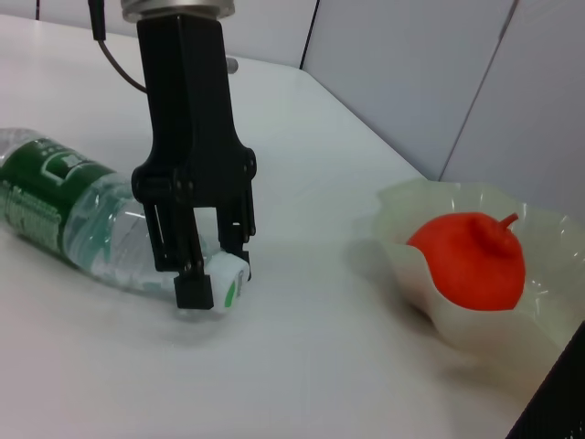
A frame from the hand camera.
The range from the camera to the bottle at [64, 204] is 0.306 m.
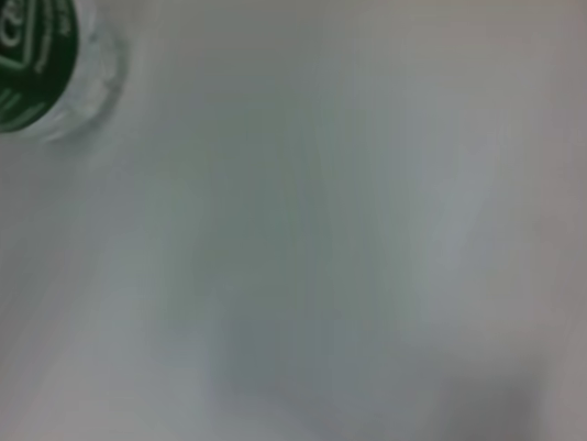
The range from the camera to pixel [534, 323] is 0.195 m.
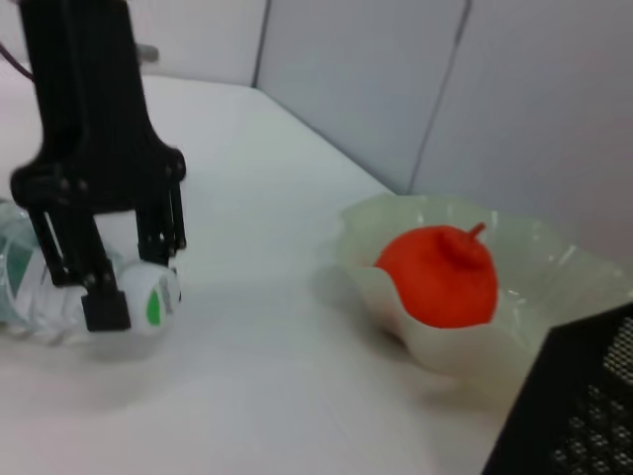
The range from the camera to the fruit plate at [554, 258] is 0.471 m.
